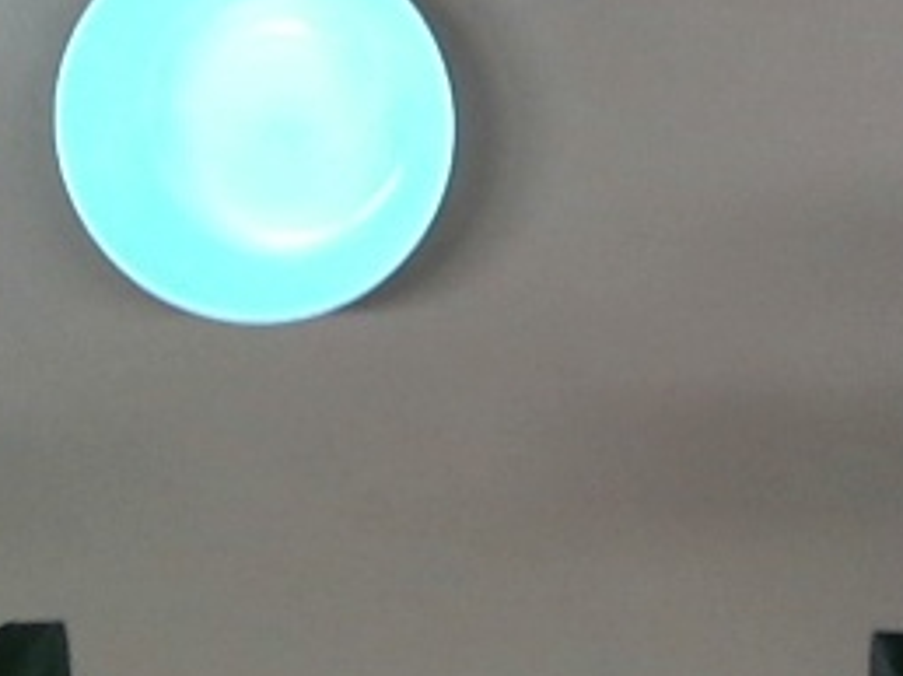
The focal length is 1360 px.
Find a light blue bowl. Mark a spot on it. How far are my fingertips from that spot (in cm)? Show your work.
Where the fingertips would meet: pixel (483, 663), depth ≈ 16.4 cm
Light blue bowl: pixel (257, 103), depth ≈ 44.2 cm
Forward = object depth - fingertip depth = 44.2 - 16.4 = 27.8 cm
Right of the fingertips ≈ -9.2 cm
Down from the fingertips ≈ -8.2 cm
Straight-line distance = sqrt(forward^2 + right^2 + down^2) = sqrt(27.8^2 + (-9.2)^2 + (-8.2)^2) = 30.4 cm
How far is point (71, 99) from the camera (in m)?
0.41
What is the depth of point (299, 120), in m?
0.44
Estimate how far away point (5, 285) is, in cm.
45.3
